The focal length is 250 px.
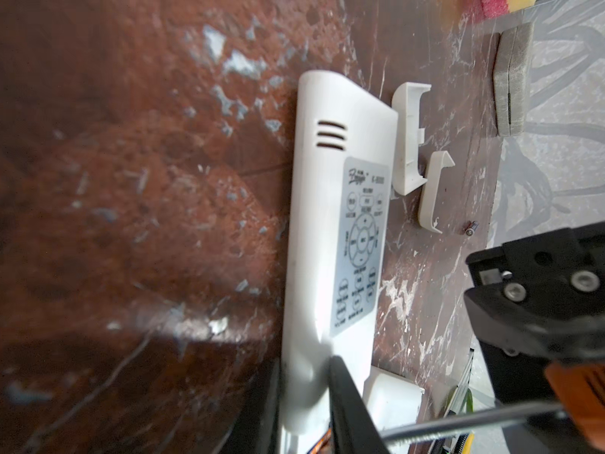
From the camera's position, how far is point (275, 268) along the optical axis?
0.301 feet

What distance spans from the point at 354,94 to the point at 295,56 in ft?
0.07

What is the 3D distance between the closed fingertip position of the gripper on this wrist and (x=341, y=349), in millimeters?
17

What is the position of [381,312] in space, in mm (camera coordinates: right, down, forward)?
(52, 53, 168)

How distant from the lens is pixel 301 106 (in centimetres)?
8.2

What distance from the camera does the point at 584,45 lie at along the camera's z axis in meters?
0.47

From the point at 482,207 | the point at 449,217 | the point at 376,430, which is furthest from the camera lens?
the point at 482,207

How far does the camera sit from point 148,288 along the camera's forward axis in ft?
0.20

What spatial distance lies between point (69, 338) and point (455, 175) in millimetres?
308

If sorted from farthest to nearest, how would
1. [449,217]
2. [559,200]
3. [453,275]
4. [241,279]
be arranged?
[559,200], [453,275], [449,217], [241,279]

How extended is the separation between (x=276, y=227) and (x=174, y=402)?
0.181 ft

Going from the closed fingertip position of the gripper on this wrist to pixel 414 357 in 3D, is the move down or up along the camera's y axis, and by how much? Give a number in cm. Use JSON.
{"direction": "down", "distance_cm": 6.6}

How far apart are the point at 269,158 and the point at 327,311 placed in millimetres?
53

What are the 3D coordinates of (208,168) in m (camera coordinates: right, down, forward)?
(-0.025, -0.015, 0.069)

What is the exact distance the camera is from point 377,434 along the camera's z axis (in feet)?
0.20

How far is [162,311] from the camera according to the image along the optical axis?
0.07 metres

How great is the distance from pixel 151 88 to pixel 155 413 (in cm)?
7.5

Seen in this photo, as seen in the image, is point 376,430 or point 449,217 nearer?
point 376,430

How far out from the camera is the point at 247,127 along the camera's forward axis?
0.07 meters

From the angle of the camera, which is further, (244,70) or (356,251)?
(356,251)

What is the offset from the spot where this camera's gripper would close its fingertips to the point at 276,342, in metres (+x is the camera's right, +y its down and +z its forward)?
(-0.010, -0.009, 0.003)

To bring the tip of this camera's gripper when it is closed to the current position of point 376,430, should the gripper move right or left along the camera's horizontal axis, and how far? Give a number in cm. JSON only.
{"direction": "right", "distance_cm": 1.8}

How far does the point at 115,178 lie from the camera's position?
54 millimetres

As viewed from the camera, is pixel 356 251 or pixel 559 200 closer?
pixel 356 251

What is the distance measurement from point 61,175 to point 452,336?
18.10 inches

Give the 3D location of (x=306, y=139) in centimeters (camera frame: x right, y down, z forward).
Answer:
(0.1, -2.6, 8.1)

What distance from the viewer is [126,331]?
0.06 m
